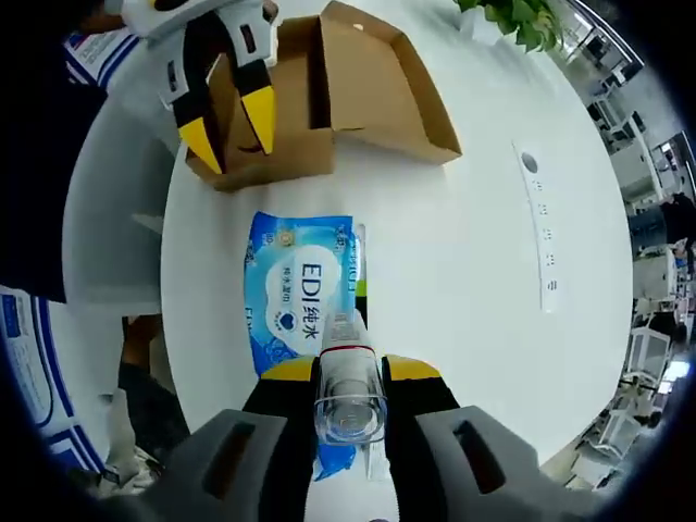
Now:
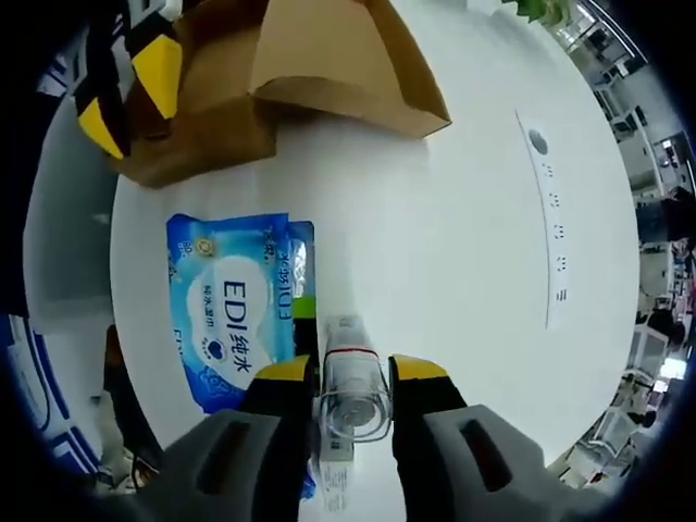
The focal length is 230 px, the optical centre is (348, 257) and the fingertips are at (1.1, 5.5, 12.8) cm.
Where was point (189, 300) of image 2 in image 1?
[268, 280]
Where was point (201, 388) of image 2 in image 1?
[264, 359]
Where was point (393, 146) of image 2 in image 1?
[419, 170]
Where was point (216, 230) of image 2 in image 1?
[298, 225]
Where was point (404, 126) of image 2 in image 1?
[428, 156]
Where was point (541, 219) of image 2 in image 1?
[530, 224]
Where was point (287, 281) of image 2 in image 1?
[355, 262]
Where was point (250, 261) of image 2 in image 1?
[325, 249]
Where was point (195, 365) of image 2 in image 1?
[262, 338]
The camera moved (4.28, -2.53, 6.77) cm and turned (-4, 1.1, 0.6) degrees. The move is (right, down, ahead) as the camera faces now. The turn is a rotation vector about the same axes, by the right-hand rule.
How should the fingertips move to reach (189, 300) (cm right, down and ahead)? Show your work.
Match in image 1: (268, 280)
Lens distortion: too large to triangulate
Estimated depth ≈ 15.0 cm
Right of the camera ≈ -12.8 cm
Down from the camera ≈ 3.5 cm
Offset = (right, down, depth) - fingertips = (-12.8, 3.5, 15.0) - (1.1, 5.5, 12.8) = (-13.9, -2.0, 2.2) cm
If I closed now, would that point be between the fingertips? no
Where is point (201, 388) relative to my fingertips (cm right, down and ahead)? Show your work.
Match in image 1: (264, 359)
Lens distortion: too large to triangulate
Estimated depth ≈ 15.1 cm
Right of the camera ≈ -13.4 cm
Down from the camera ≈ 12.0 cm
Offset = (right, down, depth) - fingertips = (-13.4, 12.0, 15.1) - (1.1, 5.5, 12.8) = (-14.5, 6.5, 2.3) cm
If I closed now, would that point be between the fingertips? no
